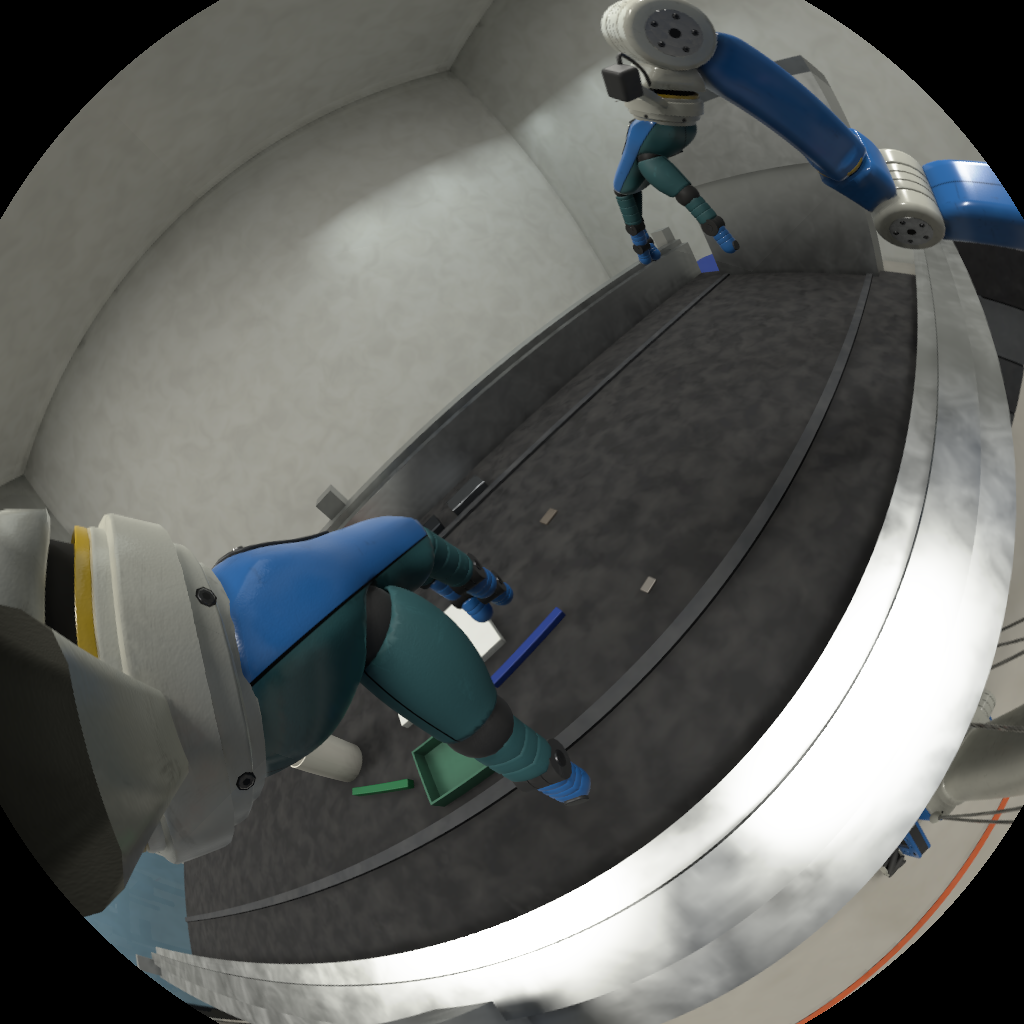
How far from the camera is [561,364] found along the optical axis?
0.947 meters

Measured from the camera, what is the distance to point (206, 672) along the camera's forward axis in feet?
0.109

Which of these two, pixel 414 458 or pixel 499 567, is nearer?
pixel 499 567

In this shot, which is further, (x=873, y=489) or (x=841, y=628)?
(x=873, y=489)

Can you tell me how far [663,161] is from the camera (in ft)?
0.560

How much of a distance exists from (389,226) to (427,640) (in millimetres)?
5413

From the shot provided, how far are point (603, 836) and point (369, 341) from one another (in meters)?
4.980

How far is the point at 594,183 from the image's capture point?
3.544 m

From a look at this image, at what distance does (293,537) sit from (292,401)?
6.281 ft

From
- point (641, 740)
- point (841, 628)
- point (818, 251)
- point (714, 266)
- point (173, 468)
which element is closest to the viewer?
point (841, 628)

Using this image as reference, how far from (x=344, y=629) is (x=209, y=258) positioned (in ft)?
18.579

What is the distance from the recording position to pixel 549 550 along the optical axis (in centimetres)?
57.3

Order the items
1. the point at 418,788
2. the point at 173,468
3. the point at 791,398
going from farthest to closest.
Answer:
the point at 173,468
the point at 791,398
the point at 418,788

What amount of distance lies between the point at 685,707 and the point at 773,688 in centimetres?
9.4

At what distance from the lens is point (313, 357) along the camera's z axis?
3.780 metres

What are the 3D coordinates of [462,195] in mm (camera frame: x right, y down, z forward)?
(-718, -4589, 3678)

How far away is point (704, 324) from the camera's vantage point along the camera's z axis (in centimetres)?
77.0

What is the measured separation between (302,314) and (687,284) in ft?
14.656

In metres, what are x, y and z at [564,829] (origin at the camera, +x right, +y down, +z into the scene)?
(0.055, 0.334, 0.266)

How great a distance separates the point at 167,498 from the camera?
331.7 centimetres

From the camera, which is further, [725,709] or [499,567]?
[499,567]

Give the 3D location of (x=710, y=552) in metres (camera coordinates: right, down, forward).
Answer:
(0.250, 0.051, 0.397)

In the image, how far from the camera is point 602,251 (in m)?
4.718
